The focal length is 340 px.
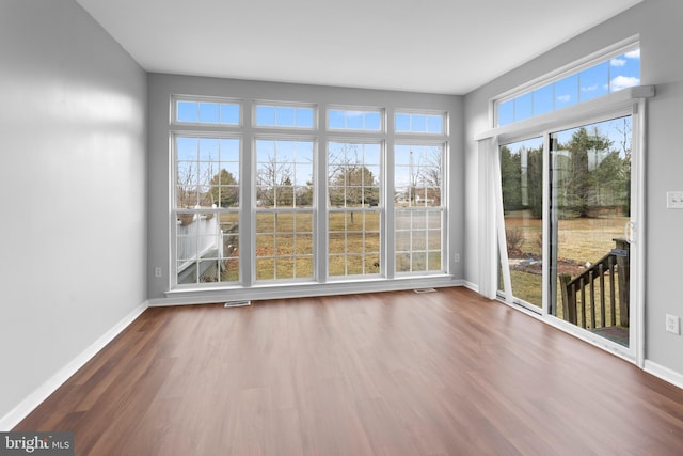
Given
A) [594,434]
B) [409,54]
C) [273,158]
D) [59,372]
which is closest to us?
[594,434]

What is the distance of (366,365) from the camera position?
104 inches

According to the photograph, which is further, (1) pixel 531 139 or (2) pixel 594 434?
(1) pixel 531 139

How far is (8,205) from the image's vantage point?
6.33ft

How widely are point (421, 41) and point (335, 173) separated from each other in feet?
6.58

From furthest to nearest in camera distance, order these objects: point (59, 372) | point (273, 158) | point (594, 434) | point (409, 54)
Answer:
point (273, 158), point (409, 54), point (59, 372), point (594, 434)

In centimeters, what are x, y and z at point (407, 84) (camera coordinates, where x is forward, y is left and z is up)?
(460, -89, 193)

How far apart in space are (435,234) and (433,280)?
0.70 metres

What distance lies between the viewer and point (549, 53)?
11.6ft

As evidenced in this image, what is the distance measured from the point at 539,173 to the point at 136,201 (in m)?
4.53

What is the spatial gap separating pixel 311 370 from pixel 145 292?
2.71 metres

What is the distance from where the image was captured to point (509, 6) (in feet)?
9.04

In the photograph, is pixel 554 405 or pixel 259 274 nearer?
pixel 554 405

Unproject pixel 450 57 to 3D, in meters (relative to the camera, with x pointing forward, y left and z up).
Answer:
(3.72, -1.20, 1.87)

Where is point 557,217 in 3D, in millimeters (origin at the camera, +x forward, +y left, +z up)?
(3562, -2264, 112)

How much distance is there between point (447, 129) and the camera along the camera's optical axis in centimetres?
510

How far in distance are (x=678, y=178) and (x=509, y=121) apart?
216 centimetres

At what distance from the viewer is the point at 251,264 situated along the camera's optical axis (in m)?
4.52

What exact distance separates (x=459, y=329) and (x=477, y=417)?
1.47 meters

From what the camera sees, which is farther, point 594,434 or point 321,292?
point 321,292

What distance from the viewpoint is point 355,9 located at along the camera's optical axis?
280cm

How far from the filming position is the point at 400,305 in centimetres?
420

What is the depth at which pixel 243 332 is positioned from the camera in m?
3.35
